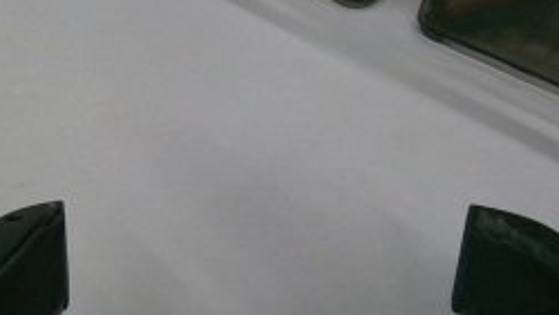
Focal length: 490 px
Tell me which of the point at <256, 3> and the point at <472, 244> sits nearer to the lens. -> The point at <472, 244>.
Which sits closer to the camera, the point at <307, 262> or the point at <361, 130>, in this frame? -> The point at <307, 262>.
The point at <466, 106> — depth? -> 182 mm.
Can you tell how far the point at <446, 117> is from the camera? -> 178 mm.
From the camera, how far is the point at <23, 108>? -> 177 mm.
